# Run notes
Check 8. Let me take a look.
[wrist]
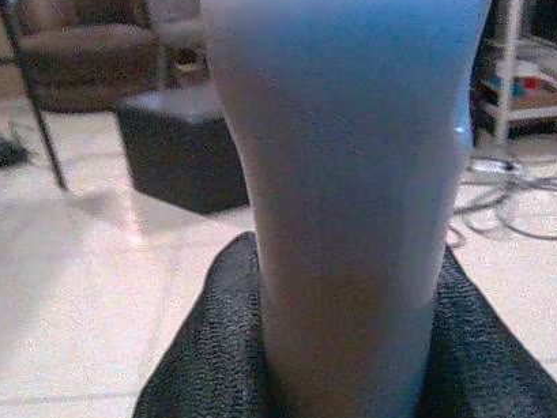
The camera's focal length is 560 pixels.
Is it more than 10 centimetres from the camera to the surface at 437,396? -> Nope.
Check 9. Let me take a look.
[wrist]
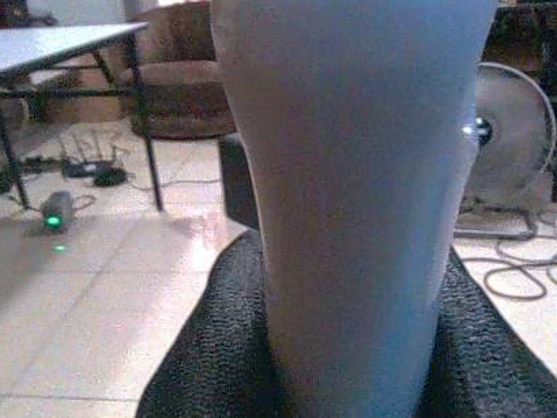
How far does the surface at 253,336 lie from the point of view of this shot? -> Around 6.5 centimetres.
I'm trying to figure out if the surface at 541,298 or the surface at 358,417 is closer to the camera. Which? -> The surface at 358,417.
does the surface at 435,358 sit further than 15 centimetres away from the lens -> Nope.
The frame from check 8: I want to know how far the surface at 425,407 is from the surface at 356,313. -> Around 1.9 centimetres.
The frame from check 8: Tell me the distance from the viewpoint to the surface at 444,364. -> Around 6.2 centimetres.
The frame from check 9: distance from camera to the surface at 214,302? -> Around 7.2 centimetres.
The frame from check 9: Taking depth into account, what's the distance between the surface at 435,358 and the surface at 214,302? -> Around 2.9 centimetres.
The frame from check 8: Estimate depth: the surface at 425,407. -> Around 6.5 centimetres.
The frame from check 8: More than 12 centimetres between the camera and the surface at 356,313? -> Nope.
